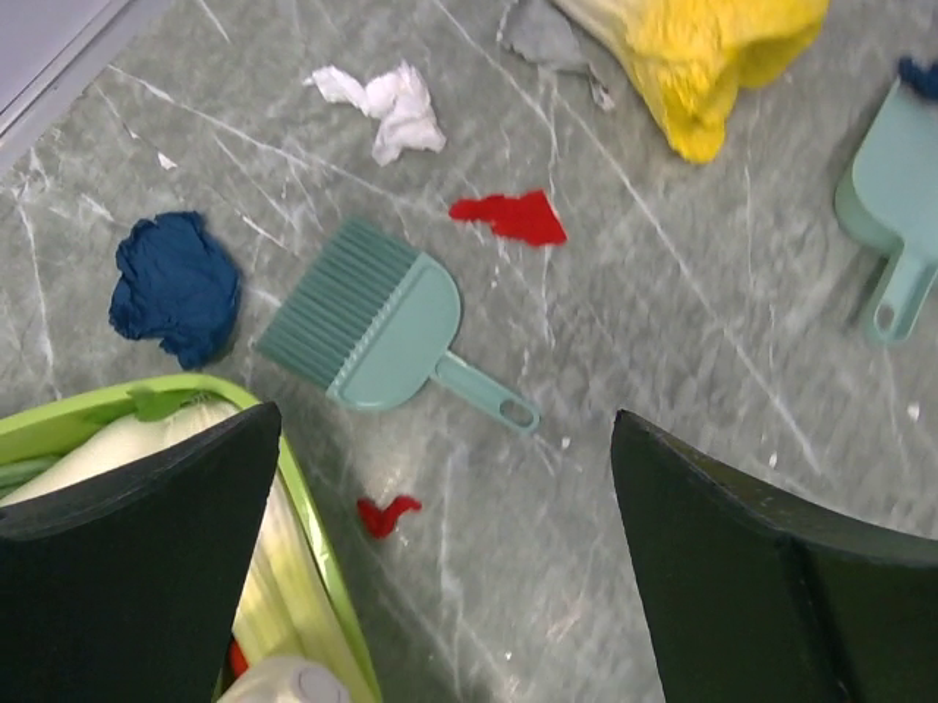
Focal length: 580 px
Prompt: Which half of the photo would you search to find the teal dustpan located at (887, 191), right or left?
Response: right

Prompt: If the gripper shifted slightly right, as seen from its camera, would its distance to the teal dustpan become smaller or larger?
Response: smaller

